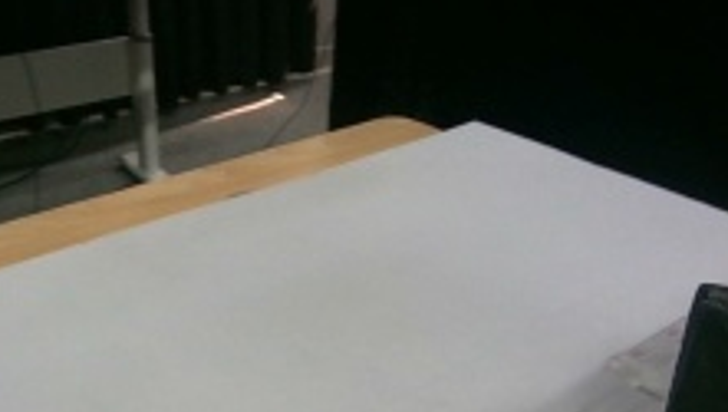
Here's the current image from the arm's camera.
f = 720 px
Could you figure out which of the spot at pixel (492, 90) and the spot at pixel (159, 334) is farther away?
the spot at pixel (492, 90)
depth of the spot at pixel (97, 67)
180.6cm
The spot at pixel (439, 327) further away than the spot at pixel (489, 166)? Write 1 for yes and 0 for no.
0
Tell me the distance between the spot at pixel (439, 327) and the spot at pixel (166, 318).
15.4cm
Along the optical axis, what's the offset from the spot at pixel (166, 318) to the spot at pixel (70, 156)?
166.6cm
how far the spot at pixel (489, 166) from the spot at pixel (159, 334)
34.1cm
